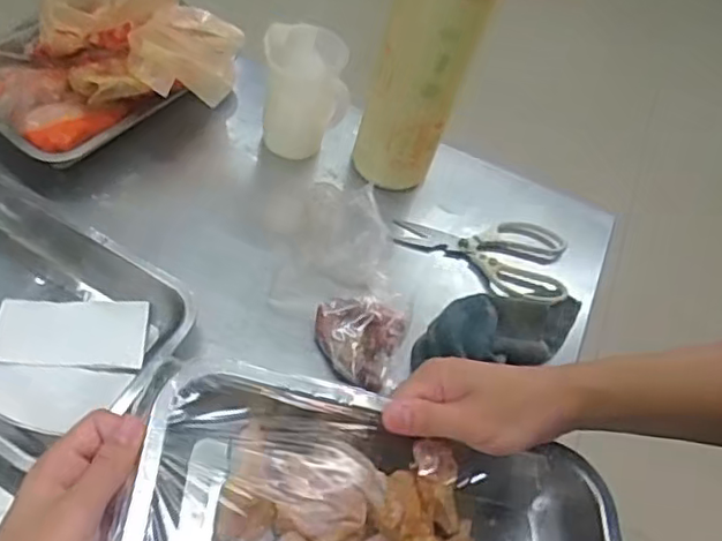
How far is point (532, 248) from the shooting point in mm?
826

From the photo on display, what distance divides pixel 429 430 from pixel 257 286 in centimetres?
32.4

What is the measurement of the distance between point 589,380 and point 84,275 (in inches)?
18.75

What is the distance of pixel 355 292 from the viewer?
0.755 metres

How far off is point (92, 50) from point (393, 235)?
0.405m

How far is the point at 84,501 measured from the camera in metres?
0.364

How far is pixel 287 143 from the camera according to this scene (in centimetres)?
82.6

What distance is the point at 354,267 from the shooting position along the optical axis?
74.1 centimetres

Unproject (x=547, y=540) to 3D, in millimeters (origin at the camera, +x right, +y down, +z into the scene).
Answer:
(123, 179, 496)

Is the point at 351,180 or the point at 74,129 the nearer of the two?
the point at 74,129

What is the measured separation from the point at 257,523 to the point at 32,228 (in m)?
0.426

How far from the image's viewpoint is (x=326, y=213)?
0.745 m

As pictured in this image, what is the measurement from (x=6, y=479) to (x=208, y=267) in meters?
0.272

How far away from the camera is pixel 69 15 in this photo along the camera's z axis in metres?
0.697

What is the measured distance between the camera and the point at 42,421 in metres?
0.606

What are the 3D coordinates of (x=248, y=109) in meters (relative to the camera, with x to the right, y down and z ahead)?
(-0.140, -0.200, 0.866)

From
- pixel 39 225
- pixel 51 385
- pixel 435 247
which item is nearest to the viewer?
pixel 51 385

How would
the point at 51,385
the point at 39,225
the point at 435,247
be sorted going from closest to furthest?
the point at 51,385 < the point at 39,225 < the point at 435,247

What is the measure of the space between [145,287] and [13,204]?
16.2cm

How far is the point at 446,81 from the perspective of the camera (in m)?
0.702

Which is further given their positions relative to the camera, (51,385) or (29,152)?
(29,152)

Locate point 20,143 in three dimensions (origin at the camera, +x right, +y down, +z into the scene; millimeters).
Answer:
(-357, -133, 714)
